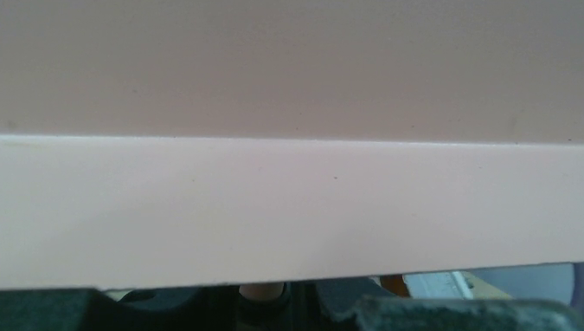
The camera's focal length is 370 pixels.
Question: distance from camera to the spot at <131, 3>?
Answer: 3.2 inches

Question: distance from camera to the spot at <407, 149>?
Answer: 4.2 inches

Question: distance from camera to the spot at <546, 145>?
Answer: 4.5 inches

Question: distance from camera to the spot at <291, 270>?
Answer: 3.2 inches

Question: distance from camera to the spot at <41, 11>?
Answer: 3.1 inches

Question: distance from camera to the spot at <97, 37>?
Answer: 3.3 inches

